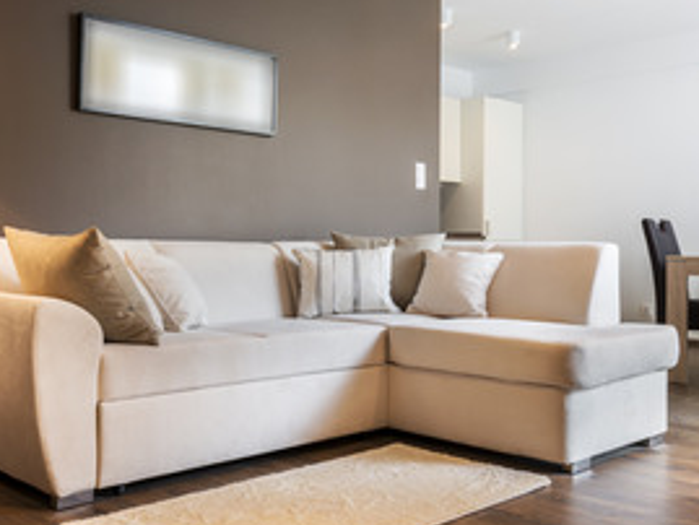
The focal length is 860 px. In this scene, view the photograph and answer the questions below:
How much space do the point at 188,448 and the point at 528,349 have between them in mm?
1168

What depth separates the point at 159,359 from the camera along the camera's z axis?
2.63 meters

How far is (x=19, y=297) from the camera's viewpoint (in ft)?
8.18

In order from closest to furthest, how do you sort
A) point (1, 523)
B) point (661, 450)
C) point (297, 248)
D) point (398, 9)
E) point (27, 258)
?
point (1, 523)
point (27, 258)
point (661, 450)
point (297, 248)
point (398, 9)

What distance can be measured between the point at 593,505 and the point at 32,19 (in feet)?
9.02

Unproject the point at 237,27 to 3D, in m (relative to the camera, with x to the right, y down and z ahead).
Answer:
(-0.55, -1.12, 4.18)

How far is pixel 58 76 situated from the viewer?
3.50m

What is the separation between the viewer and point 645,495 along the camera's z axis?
2.62 m

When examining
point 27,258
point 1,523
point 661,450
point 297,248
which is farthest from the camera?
point 297,248

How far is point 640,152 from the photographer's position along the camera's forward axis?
24.3 feet

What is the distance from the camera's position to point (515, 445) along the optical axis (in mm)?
2939

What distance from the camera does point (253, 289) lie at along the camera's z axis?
3664 mm

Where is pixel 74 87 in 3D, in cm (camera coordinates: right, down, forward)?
(-114, -72, 354)

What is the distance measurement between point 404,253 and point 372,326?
0.78 metres

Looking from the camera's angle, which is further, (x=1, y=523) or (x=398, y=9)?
(x=398, y=9)

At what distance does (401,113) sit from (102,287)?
9.38ft

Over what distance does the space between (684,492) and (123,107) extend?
2.63 meters

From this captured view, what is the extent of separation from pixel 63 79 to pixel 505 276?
2.06m

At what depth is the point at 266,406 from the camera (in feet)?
9.62

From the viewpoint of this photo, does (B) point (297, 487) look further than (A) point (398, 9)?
No

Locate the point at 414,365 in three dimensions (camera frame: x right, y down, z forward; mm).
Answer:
(241, 397, 3277)

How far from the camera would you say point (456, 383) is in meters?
3.14
